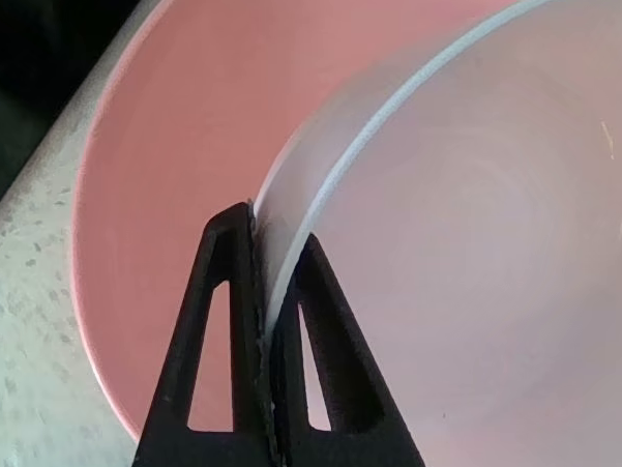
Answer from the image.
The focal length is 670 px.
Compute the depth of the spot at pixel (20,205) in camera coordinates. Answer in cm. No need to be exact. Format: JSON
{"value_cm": 19}
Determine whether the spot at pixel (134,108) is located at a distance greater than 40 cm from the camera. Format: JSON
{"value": false}
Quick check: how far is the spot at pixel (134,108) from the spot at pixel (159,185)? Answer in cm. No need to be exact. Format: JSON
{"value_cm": 2}
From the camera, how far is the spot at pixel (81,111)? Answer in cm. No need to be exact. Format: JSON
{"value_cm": 19}
